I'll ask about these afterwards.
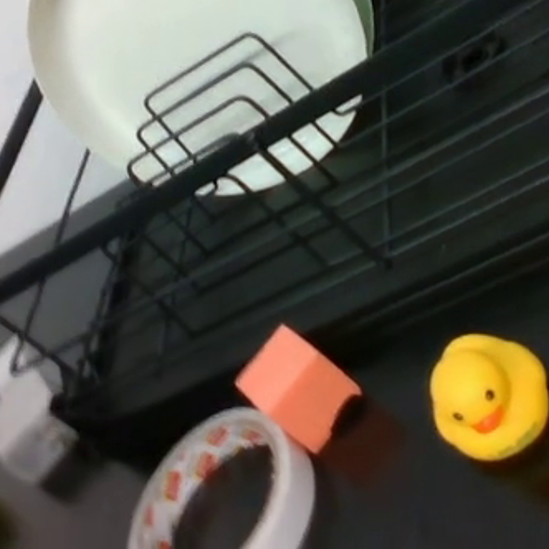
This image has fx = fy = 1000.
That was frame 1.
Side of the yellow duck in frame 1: right.
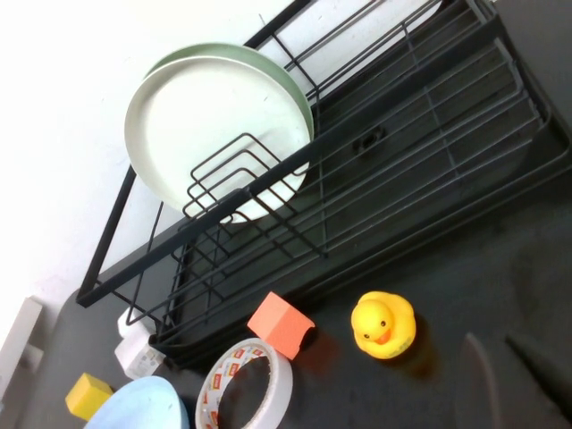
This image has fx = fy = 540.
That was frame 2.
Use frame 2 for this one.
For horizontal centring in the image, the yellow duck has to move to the left.
